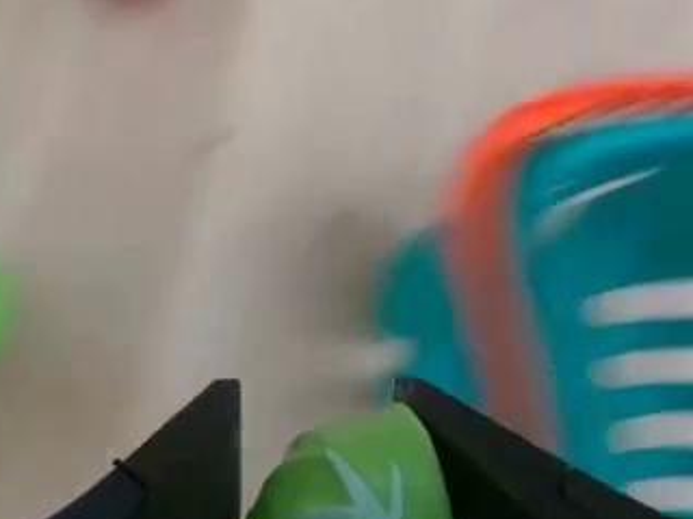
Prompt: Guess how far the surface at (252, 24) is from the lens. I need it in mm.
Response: The surface at (252, 24) sits 245 millimeters from the camera.

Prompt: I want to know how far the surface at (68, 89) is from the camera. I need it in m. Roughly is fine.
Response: In this image, the depth of the surface at (68, 89) is roughly 0.21 meters.

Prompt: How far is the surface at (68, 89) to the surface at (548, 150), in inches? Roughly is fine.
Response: Straight-line distance, the surface at (68, 89) to the surface at (548, 150): 6 inches.

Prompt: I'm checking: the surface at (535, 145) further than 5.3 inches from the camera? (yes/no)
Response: yes

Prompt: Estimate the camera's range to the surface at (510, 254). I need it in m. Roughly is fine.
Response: In this image, the depth of the surface at (510, 254) is roughly 0.17 meters.

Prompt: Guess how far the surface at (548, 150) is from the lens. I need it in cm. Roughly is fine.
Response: The distance from the camera to the surface at (548, 150) is 19 centimeters.

